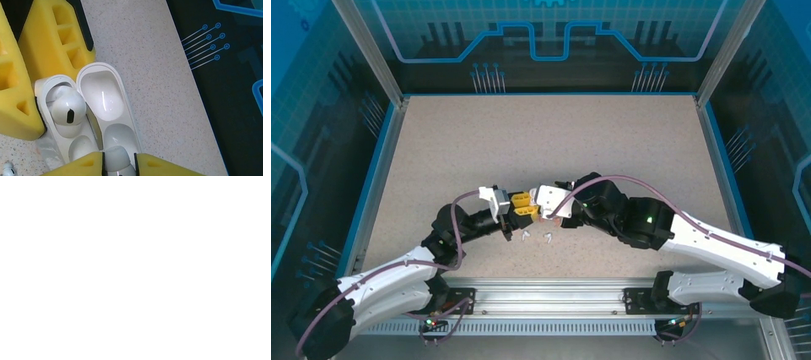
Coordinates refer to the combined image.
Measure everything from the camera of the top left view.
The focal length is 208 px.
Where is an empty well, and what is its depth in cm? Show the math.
Position in the image: (80, 148)
Opposite edges: (69, 151), (92, 142)
Apparent span = √((92 - 69)² + (151 - 142)²) = 25 px
True span ≈ 1.1 cm
Distance from the camera = focal length × true span / apparent span = 208 × 1.1 / 25 = 9.2 cm
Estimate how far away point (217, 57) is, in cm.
66.1
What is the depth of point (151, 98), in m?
0.54
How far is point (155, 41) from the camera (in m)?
0.64
